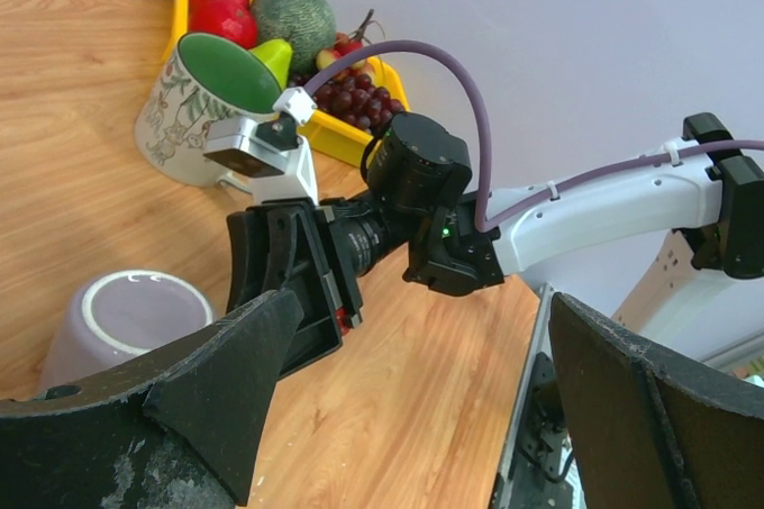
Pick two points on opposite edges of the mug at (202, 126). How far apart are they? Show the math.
True span ≈ 14.5 cm
Opposite edges: (182, 182), (234, 43)
Span in pixels = √((234 − 182)² + (182 − 43)²) = 148 px
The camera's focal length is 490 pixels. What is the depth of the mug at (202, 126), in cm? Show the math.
Distance = focal length × true span / span in pixels = 490 × 14.5 / 148 = 48.0 cm
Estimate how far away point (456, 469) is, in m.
0.509
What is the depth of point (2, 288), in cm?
32.3
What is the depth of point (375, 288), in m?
0.587
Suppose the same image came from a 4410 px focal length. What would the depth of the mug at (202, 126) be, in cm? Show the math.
Distance = focal length × true span / span in pixels = 4410 × 14.5 / 148 = 432.1 cm
